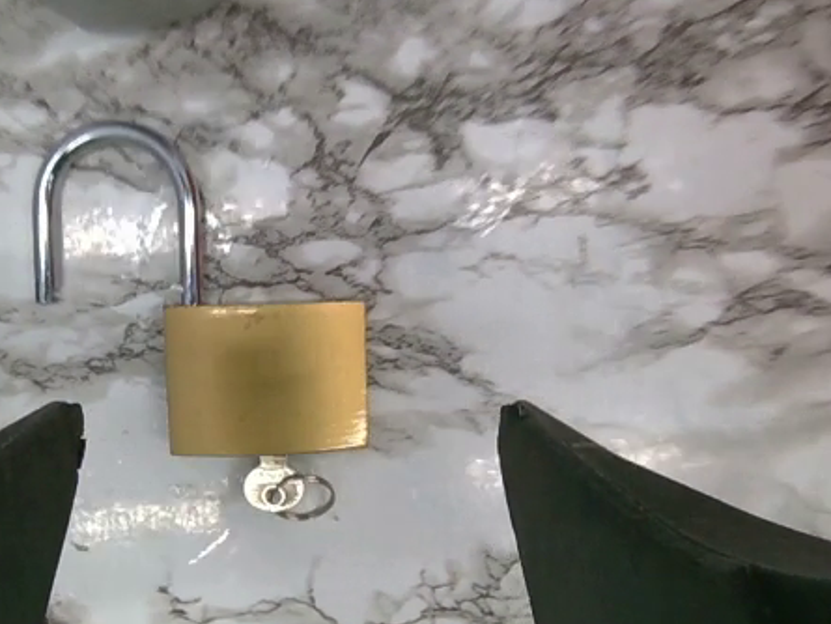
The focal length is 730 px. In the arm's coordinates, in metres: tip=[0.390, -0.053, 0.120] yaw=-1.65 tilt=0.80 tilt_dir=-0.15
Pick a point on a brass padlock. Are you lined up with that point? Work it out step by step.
Brass padlock: pixel (264, 376)
Spot straight below the gripper: (281, 364)
Error right in the image ≈ -0.006 m
Error up in the image ≈ -0.003 m
Image right, in the arm's axes = (cos(yaw), sin(yaw)) = (cos(-1.65), sin(-1.65)) = (-0.079, -0.997)
Image up, in the arm's axes = (-sin(yaw), cos(yaw)) = (0.997, -0.079)
Move = error right · image right + error up · image up = -0.006 · (-0.079, -0.997) + (-0.003) · (0.997, -0.079) = (-0.003, 0.006) m
Goal = tip + move = (0.390, -0.053) + (-0.003, 0.006) = (0.387, -0.047) m
Distance to move = √((-0.003)² + 0.006²) = 0.007 m
Lined up (within 0.02 m)? 0.007 < 0.02, so yes
